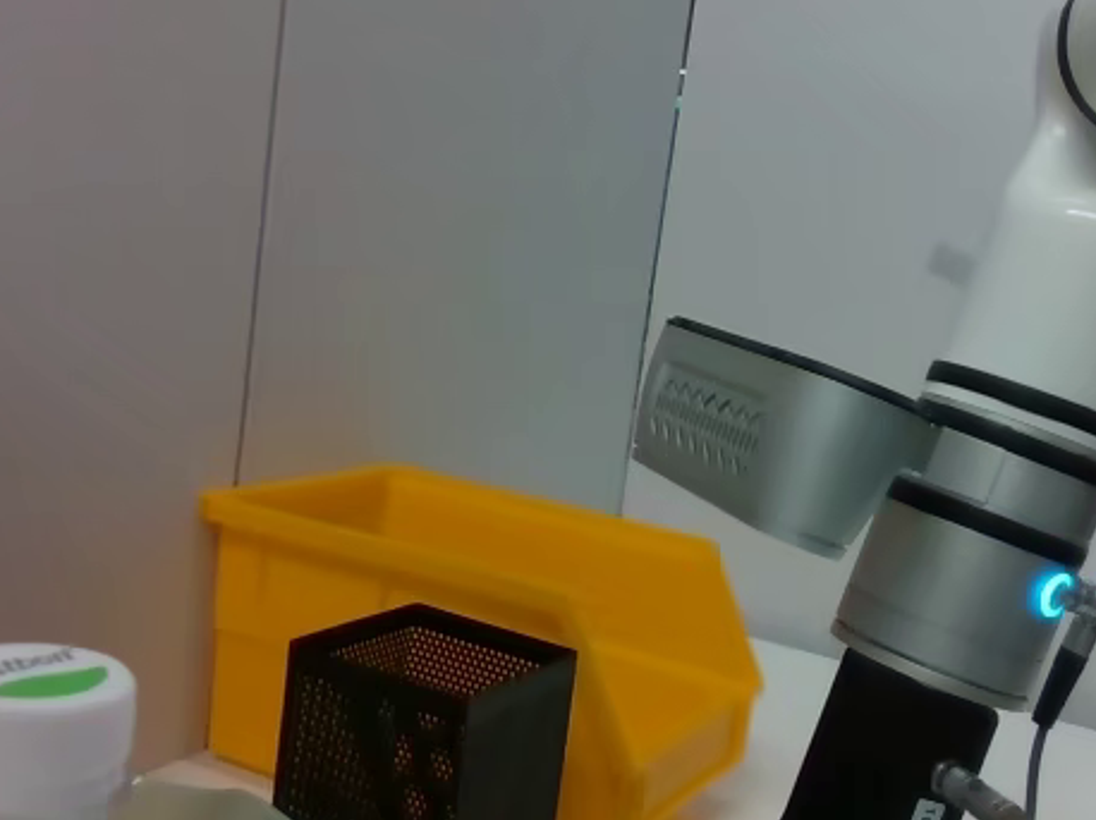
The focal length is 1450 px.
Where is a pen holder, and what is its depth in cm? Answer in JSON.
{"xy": [427, 799], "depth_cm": 45.7}
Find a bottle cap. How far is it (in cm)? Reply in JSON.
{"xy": [22, 699], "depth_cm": 22.2}
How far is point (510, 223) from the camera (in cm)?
81.2
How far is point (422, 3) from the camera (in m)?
0.697
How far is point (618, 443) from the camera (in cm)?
100.3
